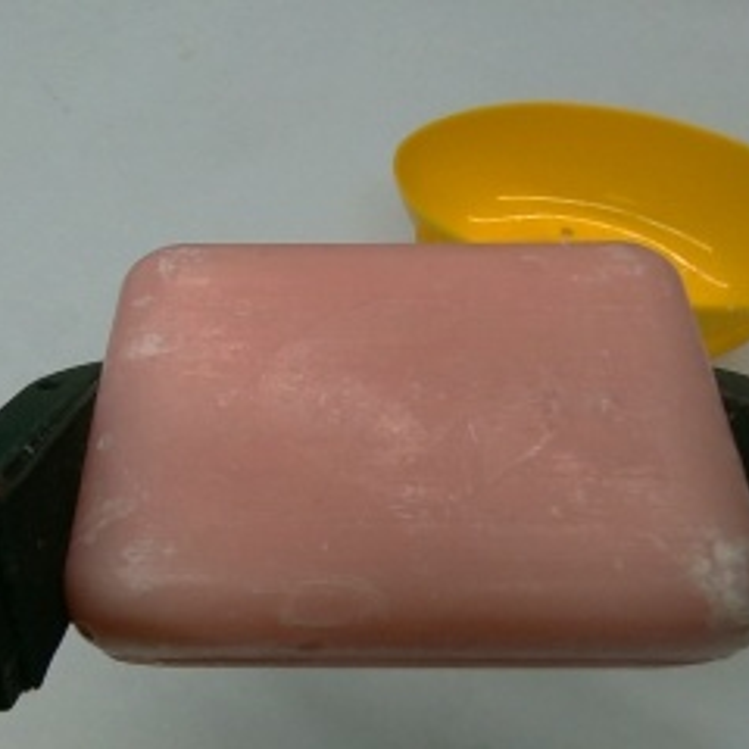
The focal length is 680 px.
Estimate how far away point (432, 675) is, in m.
0.179
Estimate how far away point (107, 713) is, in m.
0.182
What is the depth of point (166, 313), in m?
0.084
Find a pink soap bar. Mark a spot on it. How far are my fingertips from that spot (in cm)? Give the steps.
Where the fingertips would meet: pixel (392, 426), depth ≈ 11.2 cm
Pink soap bar: pixel (416, 475), depth ≈ 7.2 cm
Ahead = object depth − fingertip depth = 7.2 − 11.2 = -4.0 cm
Right of the fingertips ≈ -0.1 cm
Down from the fingertips ≈ 0.2 cm
Total distance = √(ahead² + right² + down²) = √((-4.0)² + (-0.1)² + 0.2²) = 4.0 cm
